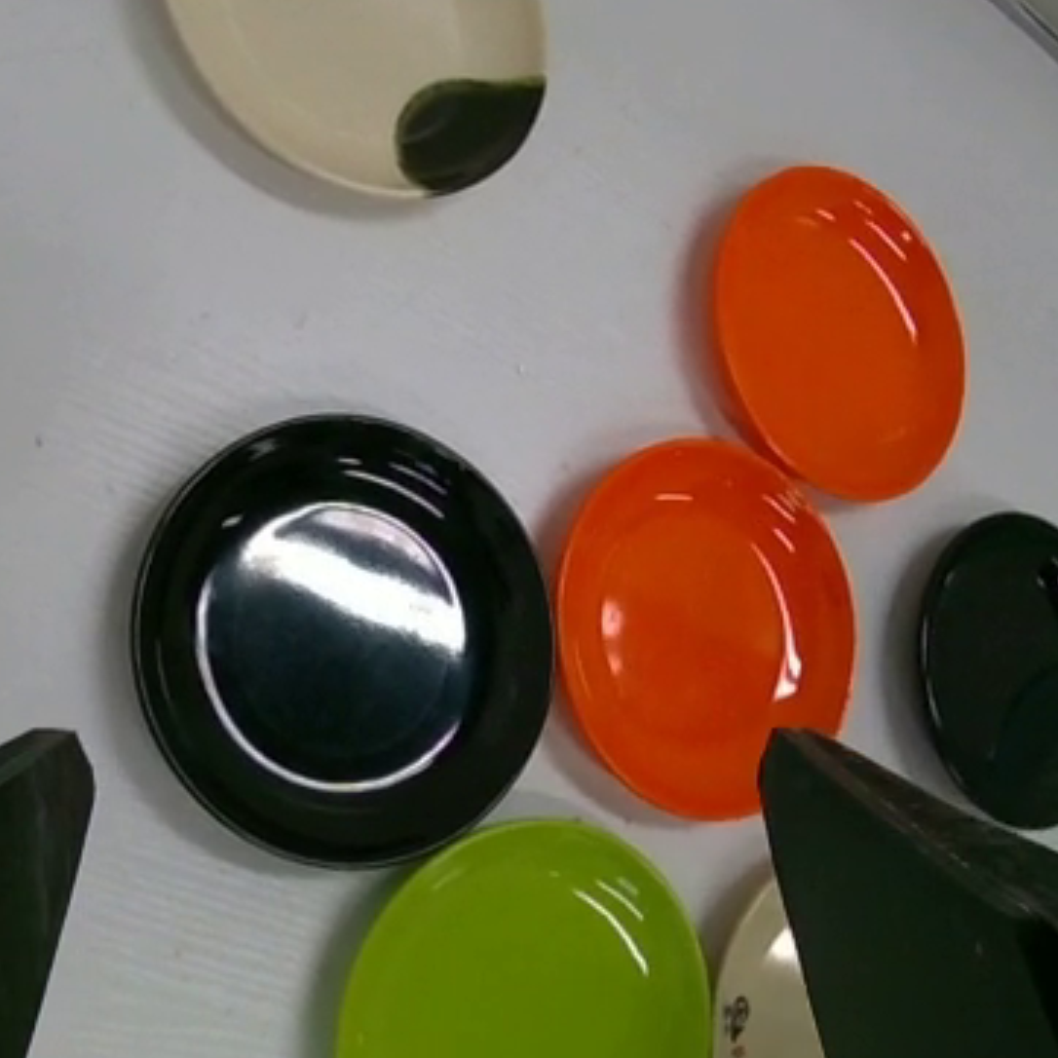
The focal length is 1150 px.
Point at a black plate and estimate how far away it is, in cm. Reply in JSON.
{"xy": [343, 623], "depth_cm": 38.9}
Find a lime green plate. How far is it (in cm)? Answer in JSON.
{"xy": [524, 1021], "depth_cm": 40.4}
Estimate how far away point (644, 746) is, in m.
0.437
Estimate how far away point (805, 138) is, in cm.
51.9
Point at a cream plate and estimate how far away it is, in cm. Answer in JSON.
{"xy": [369, 39], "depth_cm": 41.4}
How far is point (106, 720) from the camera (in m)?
0.352
